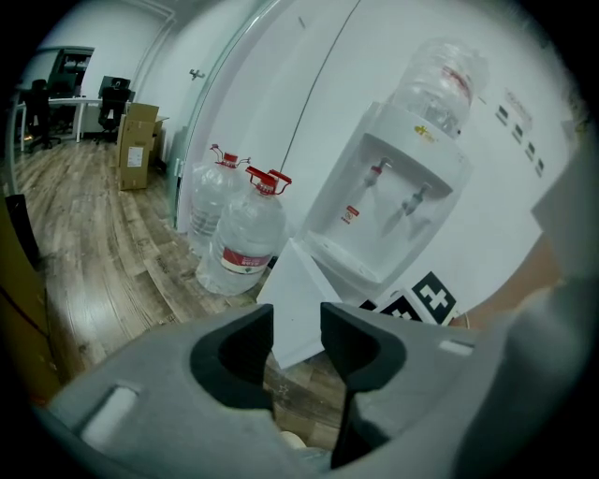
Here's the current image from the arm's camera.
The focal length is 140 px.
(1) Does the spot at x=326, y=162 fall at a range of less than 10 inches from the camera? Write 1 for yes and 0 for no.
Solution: 0
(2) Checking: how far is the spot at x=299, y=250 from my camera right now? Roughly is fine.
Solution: 16 inches
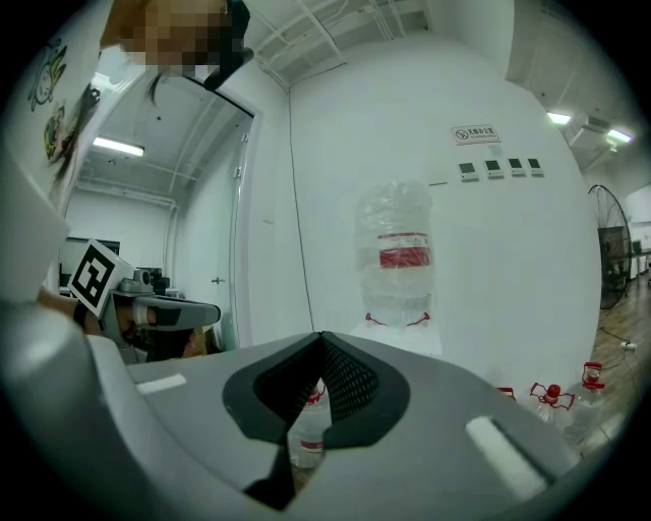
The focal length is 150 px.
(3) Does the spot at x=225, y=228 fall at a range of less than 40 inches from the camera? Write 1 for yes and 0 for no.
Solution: 0
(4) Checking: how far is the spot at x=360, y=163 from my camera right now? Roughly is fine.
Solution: 30 inches
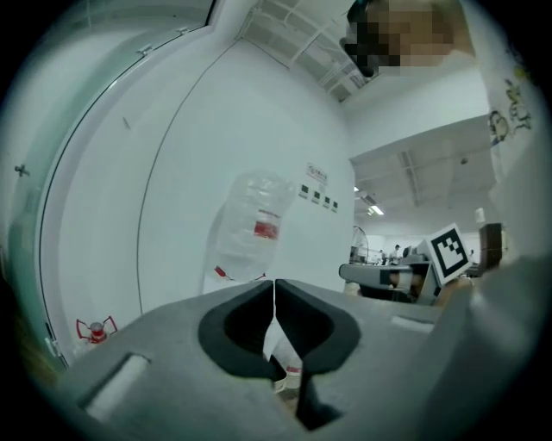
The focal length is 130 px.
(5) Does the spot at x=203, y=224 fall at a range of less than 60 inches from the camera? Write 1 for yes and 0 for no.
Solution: 1
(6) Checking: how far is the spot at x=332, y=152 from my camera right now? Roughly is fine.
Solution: 49 inches
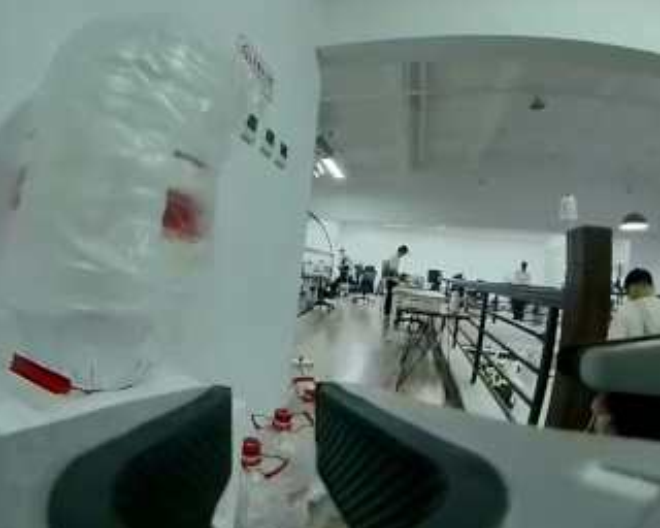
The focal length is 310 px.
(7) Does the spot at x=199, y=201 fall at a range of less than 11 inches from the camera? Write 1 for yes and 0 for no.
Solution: 0
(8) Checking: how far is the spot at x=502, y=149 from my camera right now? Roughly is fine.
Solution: 168 inches
